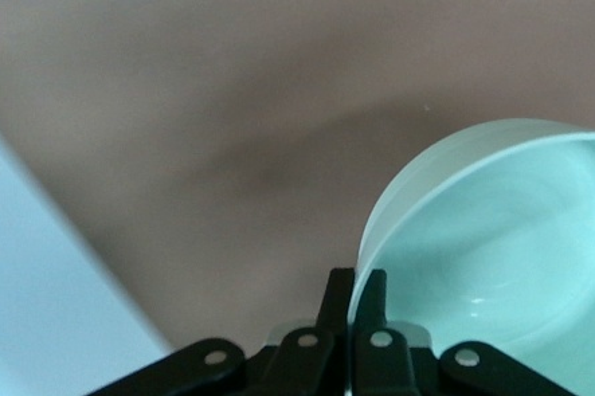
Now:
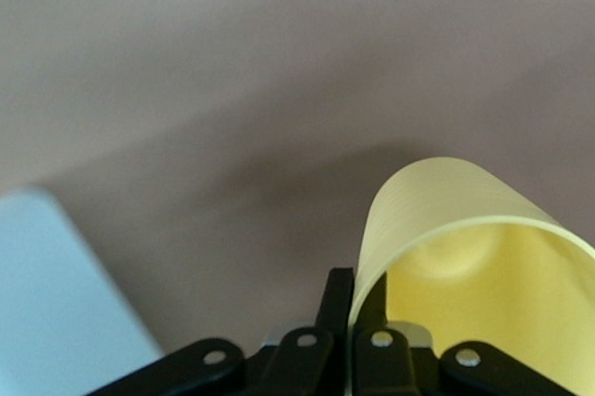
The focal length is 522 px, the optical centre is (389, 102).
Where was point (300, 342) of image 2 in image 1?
on the gripper
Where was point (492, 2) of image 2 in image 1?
out of view
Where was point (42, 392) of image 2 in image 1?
out of view
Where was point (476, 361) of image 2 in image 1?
on the gripper
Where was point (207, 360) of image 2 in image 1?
on the gripper
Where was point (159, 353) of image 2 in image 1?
out of view
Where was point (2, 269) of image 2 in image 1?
out of view
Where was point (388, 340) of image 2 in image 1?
on the gripper
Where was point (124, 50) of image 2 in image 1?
out of view
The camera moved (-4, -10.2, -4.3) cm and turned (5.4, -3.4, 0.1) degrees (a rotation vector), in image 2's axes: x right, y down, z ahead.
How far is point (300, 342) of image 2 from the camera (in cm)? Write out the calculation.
Same point in image 1: it moves with the camera, so can't triangulate
Depth by eye ≈ 11.6 cm
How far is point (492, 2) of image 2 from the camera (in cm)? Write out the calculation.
Same point in image 1: out of view, so can't triangulate
Depth by eye ≈ 25.3 cm
